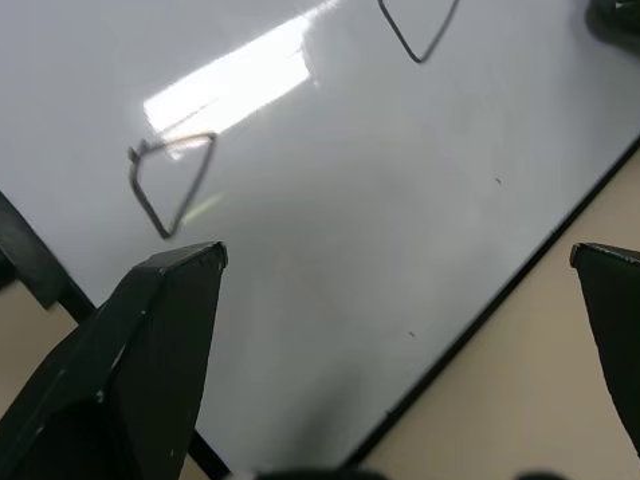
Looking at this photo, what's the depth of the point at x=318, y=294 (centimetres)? 16.1 centimetres
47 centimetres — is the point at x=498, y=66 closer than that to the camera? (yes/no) Yes
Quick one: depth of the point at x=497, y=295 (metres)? 0.195 metres
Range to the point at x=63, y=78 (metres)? 0.135 metres
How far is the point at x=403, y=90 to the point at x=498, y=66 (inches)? 1.8 inches
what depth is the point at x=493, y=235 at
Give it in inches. 7.6 inches
